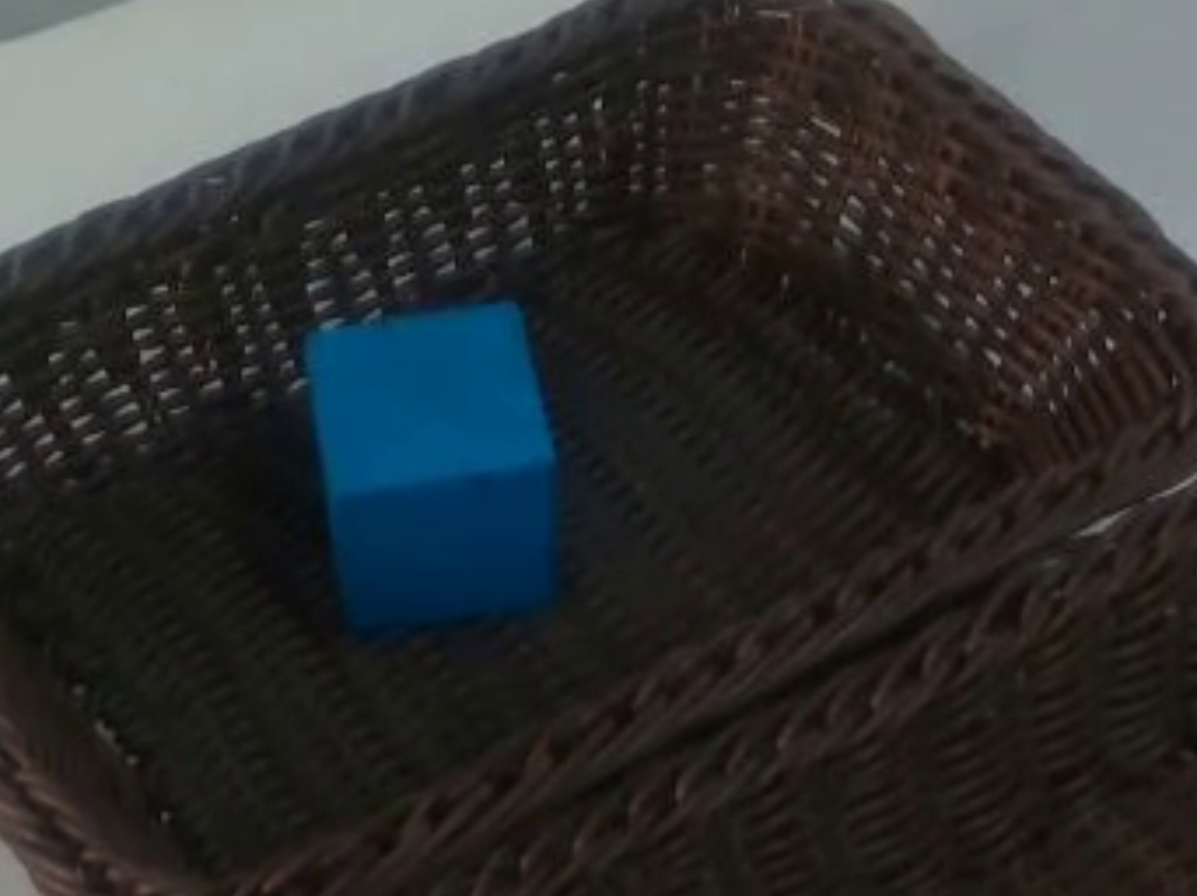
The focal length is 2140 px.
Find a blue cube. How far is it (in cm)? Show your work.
Location: (432, 460)
Opposite edges: (416, 312), (461, 621)
Size in the image = sqrt((461 - 416)^2 + (621 - 312)^2) = 312 px
True size ≈ 7.1 cm
Depth = focal length * true size / size in the image = 2140 * 7.1 / 312 = 48.7 cm
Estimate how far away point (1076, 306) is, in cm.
49.8
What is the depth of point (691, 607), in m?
0.502
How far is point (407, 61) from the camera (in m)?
0.641
